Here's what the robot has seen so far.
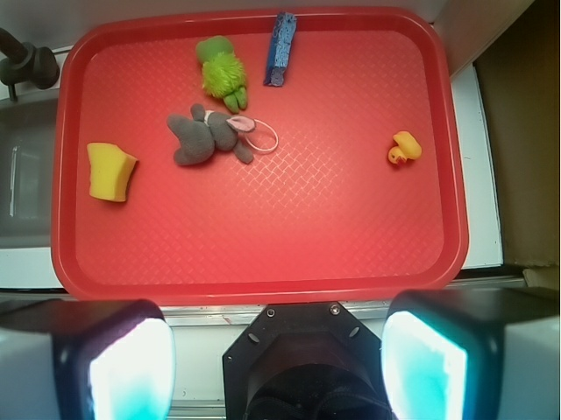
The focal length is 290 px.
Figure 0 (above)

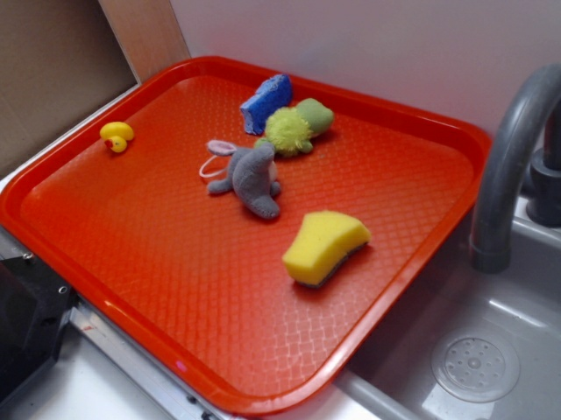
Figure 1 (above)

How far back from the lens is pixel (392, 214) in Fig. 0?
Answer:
305 mm.
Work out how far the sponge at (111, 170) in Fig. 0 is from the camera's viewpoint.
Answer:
Around 286 mm.
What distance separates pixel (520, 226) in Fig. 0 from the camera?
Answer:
About 287 mm from the camera.
